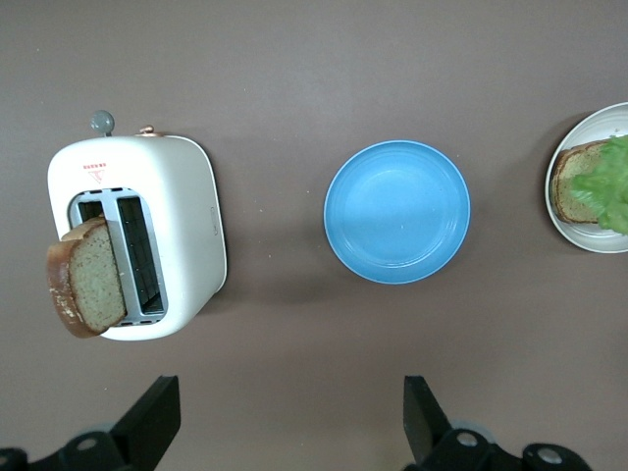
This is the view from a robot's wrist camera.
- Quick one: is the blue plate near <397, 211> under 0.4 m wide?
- yes
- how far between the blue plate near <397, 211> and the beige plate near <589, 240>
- roughly 0.269 m
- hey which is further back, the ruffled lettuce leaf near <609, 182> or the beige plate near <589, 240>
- the beige plate
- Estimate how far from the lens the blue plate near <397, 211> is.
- roughly 0.535 m
